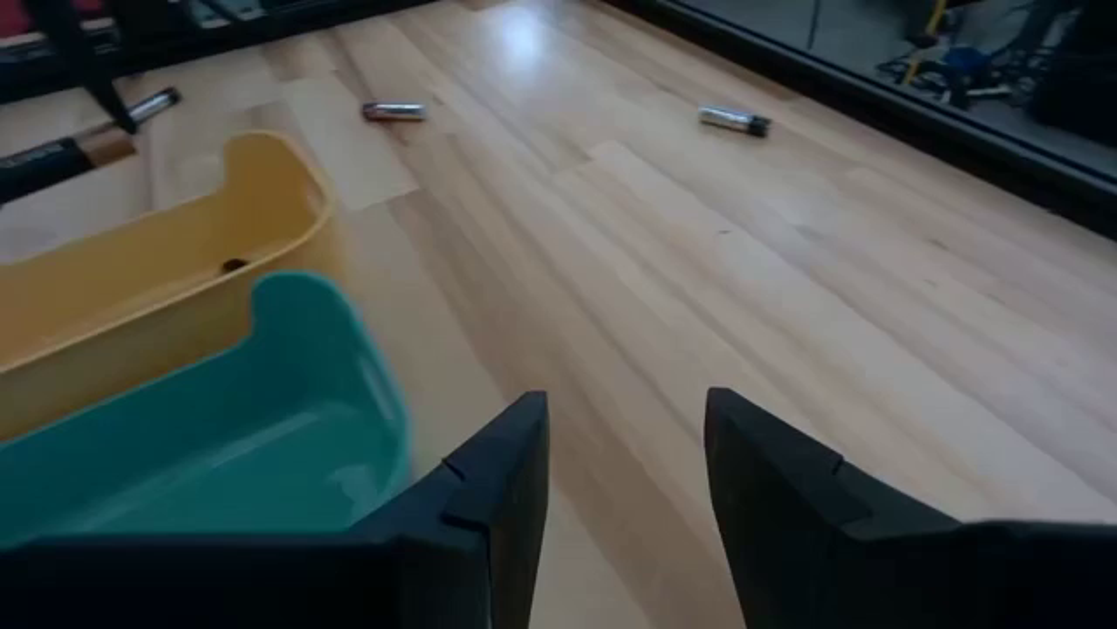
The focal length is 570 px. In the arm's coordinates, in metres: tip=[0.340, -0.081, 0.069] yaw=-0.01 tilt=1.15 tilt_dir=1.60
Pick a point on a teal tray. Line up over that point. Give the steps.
Teal tray: at (253, 444)
Spot straight below the gripper: (622, 580)
Gap right in the picture ≈ -0.128 m
Gap up in the picture ≈ 0.048 m
Picture right, in the arm's axes = (cos(yaw), sin(yaw)) = (cos(-0.01), sin(-0.01)) = (1.000, -0.010)
Picture up, in the arm's axes = (-sin(yaw), cos(yaw)) = (0.010, 1.000)
Move = gap right × picture right + gap up × picture up = -0.128 × (1.000, -0.010) + 0.048 × (0.010, 1.000) = (-0.128, 0.049) m
Goal = tip + move = (0.340, -0.081) + (-0.128, 0.049) = (0.212, -0.032) m
Distance to move = √((-0.128)² + 0.049²) = 0.137 m
Lined up before moving (within 0.02 m)? 0.137 ≥ 0.02, so no
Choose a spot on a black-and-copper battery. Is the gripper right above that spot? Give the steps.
Black-and-copper battery: at (377, 112)
Spot straight below the gripper: (622, 580)
Gap right in the picture ≈ -0.141 m
Gap up in the picture ≈ 0.300 m
Picture right, in the arm's axes = (cos(yaw), sin(yaw)) = (cos(-0.01), sin(-0.01)) = (1.000, -0.010)
Picture up, in the arm's axes = (-sin(yaw), cos(yaw)) = (0.010, 1.000)
Move = gap right × picture right + gap up × picture up = -0.141 × (1.000, -0.010) + 0.300 × (0.010, 1.000) = (-0.138, 0.301) m
Goal = tip + move = (0.340, -0.081) + (-0.138, 0.301) = (0.202, 0.220) m
Distance to move = √((-0.138)² + 0.301²) = 0.331 m
Lined up (within 0.02 m)? 0.331 ≥ 0.02, so no
